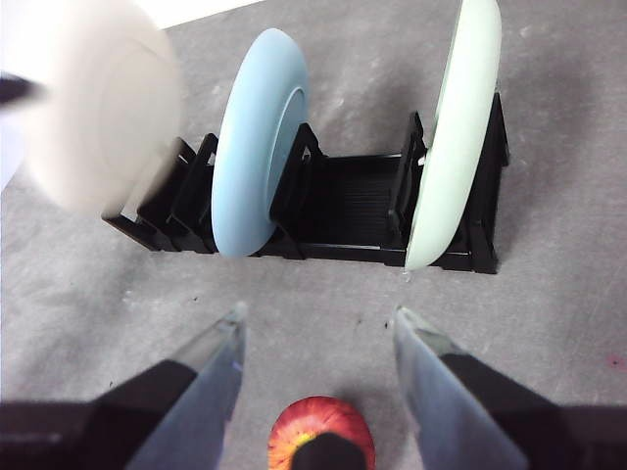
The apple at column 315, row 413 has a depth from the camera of 0.293 metres.
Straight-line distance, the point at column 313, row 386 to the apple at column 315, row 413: 0.074 metres.
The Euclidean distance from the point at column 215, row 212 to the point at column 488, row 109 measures 0.190 metres.
